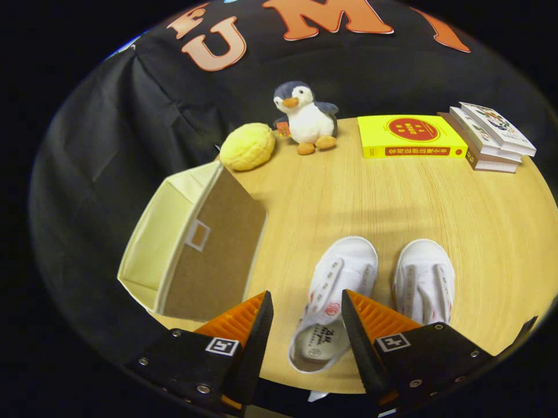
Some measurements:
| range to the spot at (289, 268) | 31.1 cm |
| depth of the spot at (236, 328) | 8.4 cm |
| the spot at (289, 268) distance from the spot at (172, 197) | 30.5 cm |
